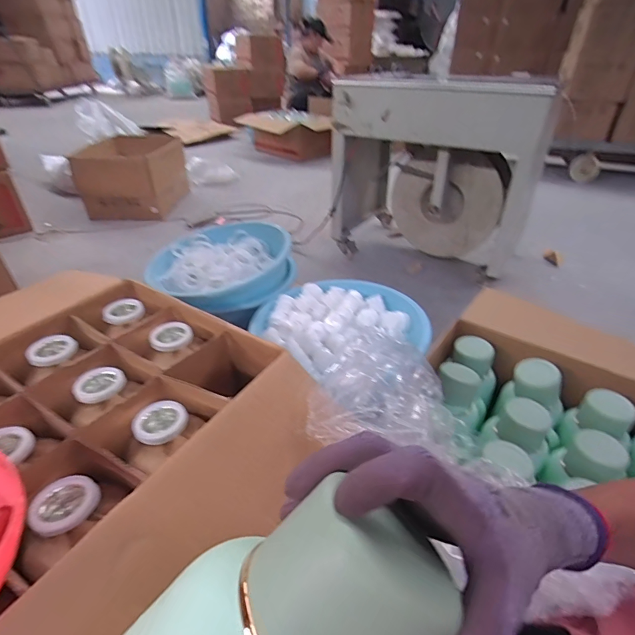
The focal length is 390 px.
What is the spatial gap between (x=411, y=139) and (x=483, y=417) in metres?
1.18

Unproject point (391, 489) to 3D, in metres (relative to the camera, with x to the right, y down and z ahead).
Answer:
(0.032, 0.074, 0.168)

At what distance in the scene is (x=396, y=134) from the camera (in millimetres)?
1573

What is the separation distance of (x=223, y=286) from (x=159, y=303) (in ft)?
0.86

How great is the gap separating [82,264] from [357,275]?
1.26 meters

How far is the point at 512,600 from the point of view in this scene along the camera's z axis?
0.586 ft

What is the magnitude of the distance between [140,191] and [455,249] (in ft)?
5.60

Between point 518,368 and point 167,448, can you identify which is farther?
point 518,368

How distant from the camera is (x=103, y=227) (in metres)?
2.14

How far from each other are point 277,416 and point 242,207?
2136mm

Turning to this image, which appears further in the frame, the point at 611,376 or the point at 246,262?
the point at 246,262

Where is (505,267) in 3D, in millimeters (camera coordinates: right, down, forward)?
(904, -243, 1885)

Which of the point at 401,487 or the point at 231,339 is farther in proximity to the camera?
the point at 231,339

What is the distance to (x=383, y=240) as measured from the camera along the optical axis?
7.150ft

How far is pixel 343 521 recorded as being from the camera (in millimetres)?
165

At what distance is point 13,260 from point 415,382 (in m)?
2.08

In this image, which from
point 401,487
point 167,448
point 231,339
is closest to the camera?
point 401,487

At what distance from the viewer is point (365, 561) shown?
6.16 inches

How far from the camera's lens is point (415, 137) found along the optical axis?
1.53 meters

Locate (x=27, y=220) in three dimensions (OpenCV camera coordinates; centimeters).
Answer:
(-150.0, -50.2, 205.9)

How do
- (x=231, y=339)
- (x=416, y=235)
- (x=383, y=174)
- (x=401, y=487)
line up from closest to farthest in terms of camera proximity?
(x=401, y=487) → (x=231, y=339) → (x=416, y=235) → (x=383, y=174)

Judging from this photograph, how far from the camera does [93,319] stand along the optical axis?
25.13 inches

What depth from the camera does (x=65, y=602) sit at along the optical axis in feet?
1.00
